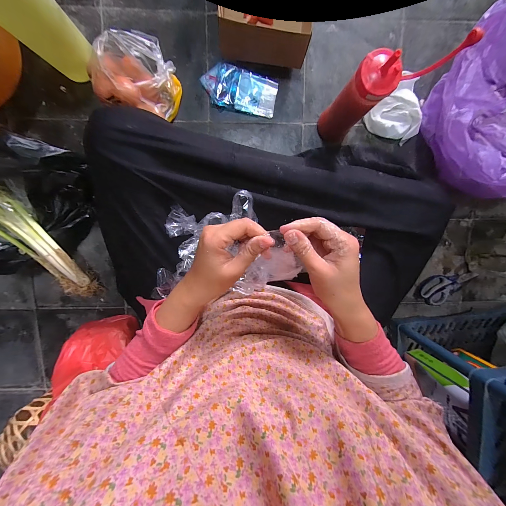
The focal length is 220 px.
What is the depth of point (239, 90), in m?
0.441
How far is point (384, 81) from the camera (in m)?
0.331
